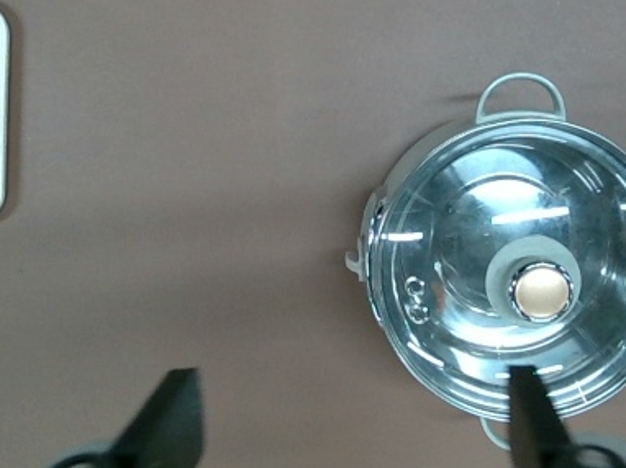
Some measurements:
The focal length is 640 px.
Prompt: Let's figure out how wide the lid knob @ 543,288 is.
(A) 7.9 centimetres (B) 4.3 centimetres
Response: B

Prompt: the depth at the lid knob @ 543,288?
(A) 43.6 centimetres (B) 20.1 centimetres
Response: A

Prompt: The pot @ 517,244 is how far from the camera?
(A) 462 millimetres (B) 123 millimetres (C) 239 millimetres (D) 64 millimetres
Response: A

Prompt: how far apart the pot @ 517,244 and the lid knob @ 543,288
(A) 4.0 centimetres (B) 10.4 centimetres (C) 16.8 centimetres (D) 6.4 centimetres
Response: A

